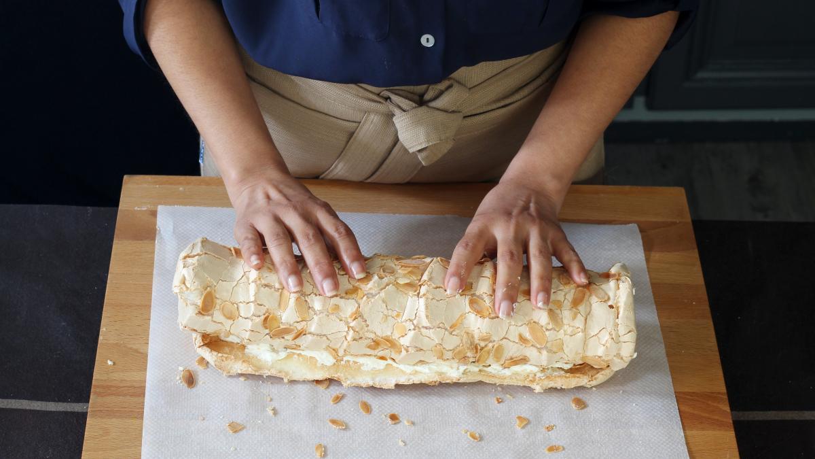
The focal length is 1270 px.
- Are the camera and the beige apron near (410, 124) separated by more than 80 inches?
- no
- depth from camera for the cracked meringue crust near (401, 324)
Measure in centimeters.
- approximately 106.3 centimeters
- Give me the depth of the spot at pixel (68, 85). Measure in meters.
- approximately 1.548 meters
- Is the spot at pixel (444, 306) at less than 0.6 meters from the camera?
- no
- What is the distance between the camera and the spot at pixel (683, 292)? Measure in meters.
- approximately 1.163 meters
